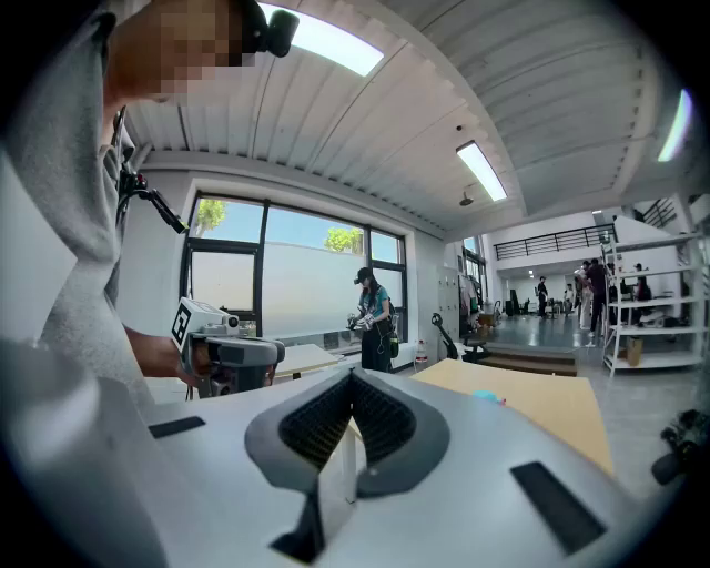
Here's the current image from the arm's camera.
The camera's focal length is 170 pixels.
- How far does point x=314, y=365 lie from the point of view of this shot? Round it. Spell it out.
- One hundred twenty-six centimetres.
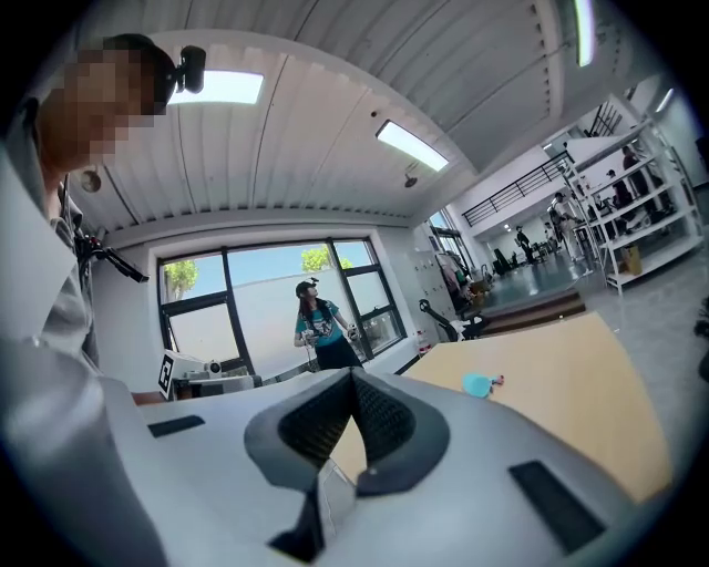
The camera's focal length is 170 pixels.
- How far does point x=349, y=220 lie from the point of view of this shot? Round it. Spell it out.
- Two hundred seventy-six centimetres.
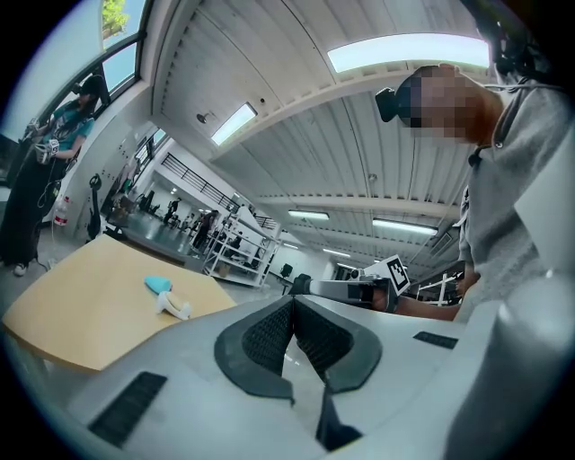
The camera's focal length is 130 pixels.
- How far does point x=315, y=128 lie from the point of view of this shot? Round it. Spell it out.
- One hundred fifty-seven centimetres.
